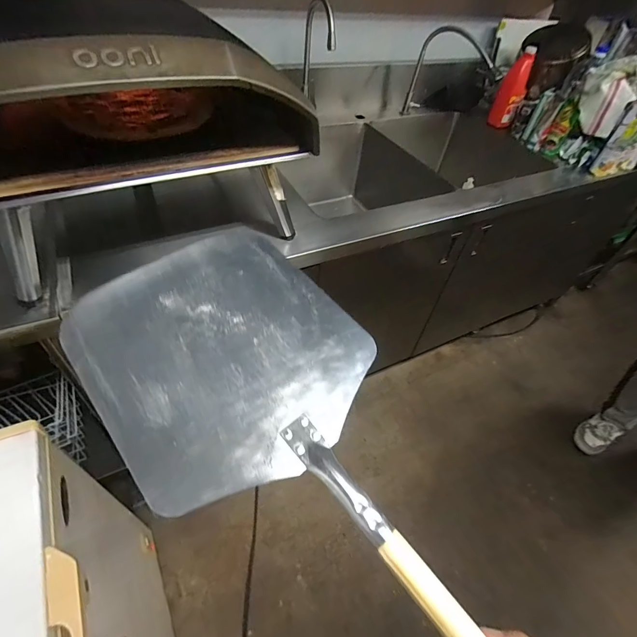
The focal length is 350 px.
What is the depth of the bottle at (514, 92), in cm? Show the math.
Edges: (531, 46), (494, 128)
Physical size ≈ 33.4 cm
Apparent size = √((531 − 494)² + (128 − 46)²) = 90 px
Depth = focal length × physical size ÷ apparent size = 350 × 33.4 ÷ 90 = 129.9 cm
